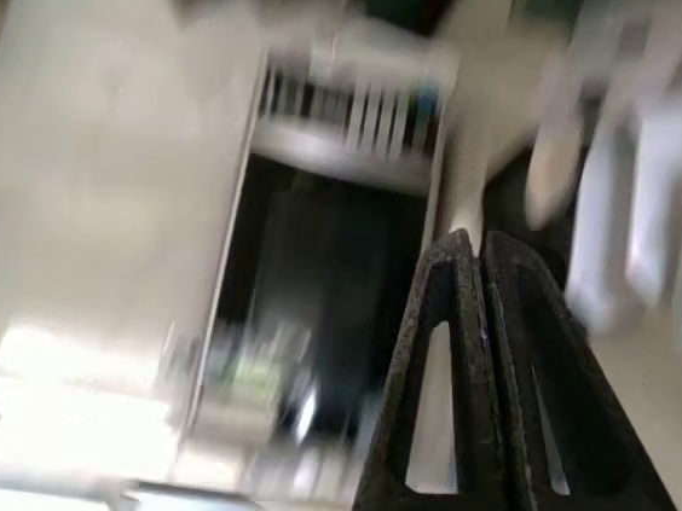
[INFO] greater camera distance (the point at (160,181), the point at (250,394)): the point at (160,181)
[INFO] foreground pick, the point at (490,161) vs the point at (28,108): the point at (490,161)
[INFO] camera-to-point at (21,24) distance: 1.6 m
[INFO] camera-to-point at (159,50) distance: 1.6 m
